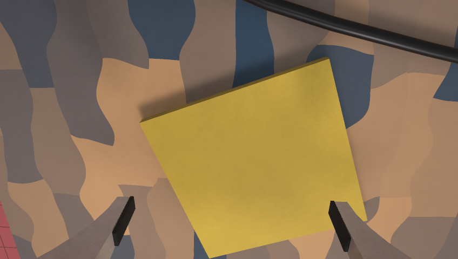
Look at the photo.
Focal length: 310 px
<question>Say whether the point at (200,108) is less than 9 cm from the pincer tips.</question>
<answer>yep</answer>
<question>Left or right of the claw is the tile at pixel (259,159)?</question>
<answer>right</answer>
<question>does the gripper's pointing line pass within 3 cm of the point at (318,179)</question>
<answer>nope</answer>
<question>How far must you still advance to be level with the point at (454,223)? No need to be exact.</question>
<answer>3 cm</answer>
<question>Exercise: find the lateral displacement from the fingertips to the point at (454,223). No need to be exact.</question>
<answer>right 11 cm</answer>
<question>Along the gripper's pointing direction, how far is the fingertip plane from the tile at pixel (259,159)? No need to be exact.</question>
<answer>3 cm</answer>
